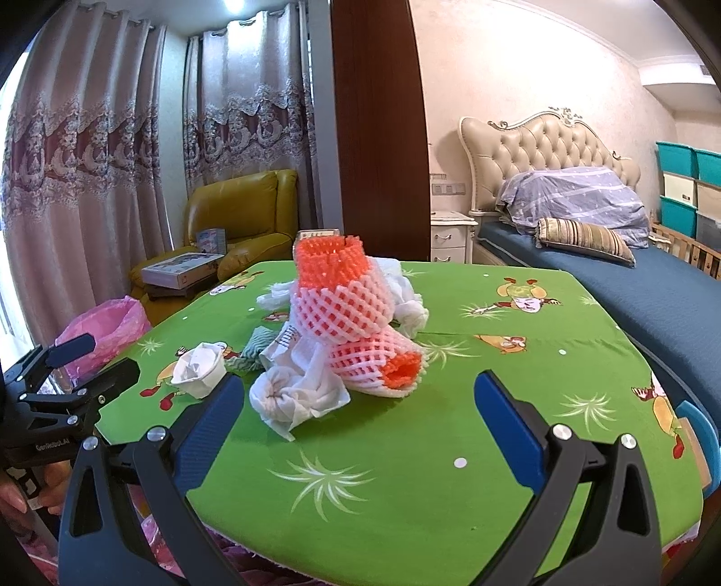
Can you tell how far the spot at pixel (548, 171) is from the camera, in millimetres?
Approx. 1360 mm

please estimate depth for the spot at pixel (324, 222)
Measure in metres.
Approx. 1.685 m

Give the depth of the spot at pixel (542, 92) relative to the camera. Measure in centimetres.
Approx. 143.6 cm

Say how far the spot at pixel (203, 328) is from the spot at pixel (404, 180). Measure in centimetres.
Approx. 67.5 cm

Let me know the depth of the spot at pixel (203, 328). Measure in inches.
Approx. 16.5 in

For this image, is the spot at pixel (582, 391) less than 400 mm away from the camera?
Yes

